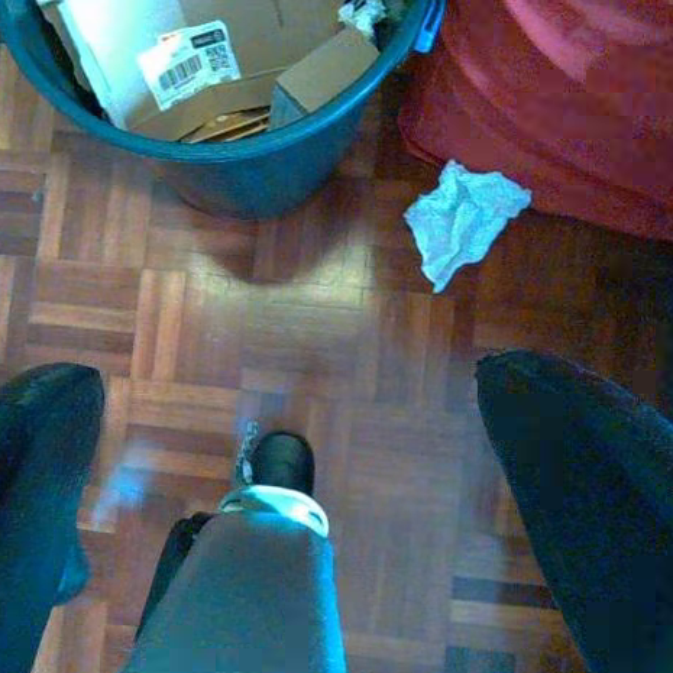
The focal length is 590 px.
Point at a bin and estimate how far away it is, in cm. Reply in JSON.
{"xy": [255, 161], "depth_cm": 39.2}
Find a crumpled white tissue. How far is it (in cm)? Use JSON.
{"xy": [459, 220], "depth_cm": 60.0}
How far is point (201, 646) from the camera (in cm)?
16.4
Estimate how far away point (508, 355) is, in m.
0.095
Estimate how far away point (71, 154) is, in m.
0.655
